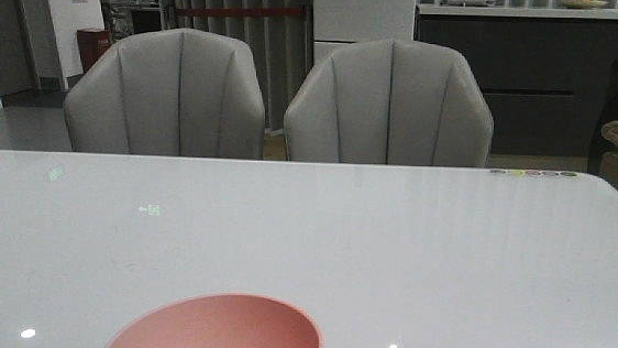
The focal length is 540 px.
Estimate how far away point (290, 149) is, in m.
1.234
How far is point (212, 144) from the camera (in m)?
1.352
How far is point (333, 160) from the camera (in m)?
1.290
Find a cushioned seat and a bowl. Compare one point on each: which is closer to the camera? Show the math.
Cushioned seat: at (174, 93), depth ≈ 135.5 cm
Bowl: at (187, 340), depth ≈ 39.1 cm
Comparison: 39.1 < 135.5
Closer: bowl
